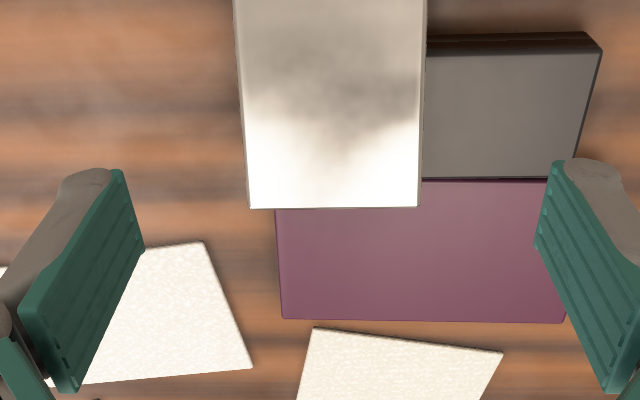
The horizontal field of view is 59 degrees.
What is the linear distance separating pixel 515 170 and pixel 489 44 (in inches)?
1.91

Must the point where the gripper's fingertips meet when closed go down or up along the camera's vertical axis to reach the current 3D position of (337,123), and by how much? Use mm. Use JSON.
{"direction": "up", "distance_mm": 26}

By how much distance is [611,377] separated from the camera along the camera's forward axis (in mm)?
102

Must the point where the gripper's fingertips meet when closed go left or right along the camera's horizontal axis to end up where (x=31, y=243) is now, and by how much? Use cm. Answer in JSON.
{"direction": "left", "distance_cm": 6.0}

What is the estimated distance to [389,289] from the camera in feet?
0.82

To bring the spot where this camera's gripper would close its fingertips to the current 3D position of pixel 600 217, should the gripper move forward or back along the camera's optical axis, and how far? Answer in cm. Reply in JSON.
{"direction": "back", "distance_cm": 2.8}

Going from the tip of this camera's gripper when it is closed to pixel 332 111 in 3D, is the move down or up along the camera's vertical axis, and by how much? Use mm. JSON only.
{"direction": "up", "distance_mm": 30}

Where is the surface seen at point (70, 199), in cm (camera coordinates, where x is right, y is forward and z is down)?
(-5.3, 12.1, 0.0)

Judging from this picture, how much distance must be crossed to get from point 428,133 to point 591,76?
55mm

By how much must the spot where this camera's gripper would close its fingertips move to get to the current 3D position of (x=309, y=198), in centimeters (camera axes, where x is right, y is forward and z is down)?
(-0.7, 5.8, -0.2)

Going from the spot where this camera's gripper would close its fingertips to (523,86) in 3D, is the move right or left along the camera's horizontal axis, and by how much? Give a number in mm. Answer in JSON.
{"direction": "right", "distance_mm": 64}

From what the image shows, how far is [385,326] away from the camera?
287 millimetres

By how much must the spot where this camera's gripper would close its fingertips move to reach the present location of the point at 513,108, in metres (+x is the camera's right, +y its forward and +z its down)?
(0.062, 0.058, -0.032)

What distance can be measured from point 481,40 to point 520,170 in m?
0.05

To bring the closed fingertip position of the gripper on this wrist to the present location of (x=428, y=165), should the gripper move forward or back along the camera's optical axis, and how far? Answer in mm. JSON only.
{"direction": "forward", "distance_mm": 73}

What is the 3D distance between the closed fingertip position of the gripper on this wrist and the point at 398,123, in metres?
0.06

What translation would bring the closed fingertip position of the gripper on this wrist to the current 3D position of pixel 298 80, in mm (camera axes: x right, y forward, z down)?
(-10, 44, -39)

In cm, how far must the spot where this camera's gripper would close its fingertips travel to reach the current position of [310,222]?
9.5

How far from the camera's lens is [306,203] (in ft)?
0.64

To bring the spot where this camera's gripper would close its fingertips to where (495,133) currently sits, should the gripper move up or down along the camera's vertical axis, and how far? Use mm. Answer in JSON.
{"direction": "up", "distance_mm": 24}
